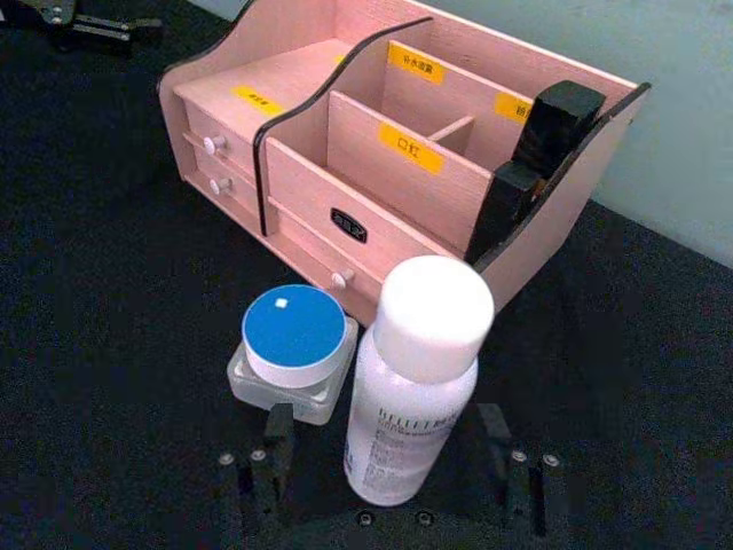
<question>At which pixel can you see the blue-lidded jar, and how far away, in cm?</question>
<answer>(294, 332), 23.1 cm</answer>
<question>Point to a white bottle.</question>
<answer>(418, 367)</answer>
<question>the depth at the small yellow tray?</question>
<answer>I can't find the small yellow tray in this picture.</answer>
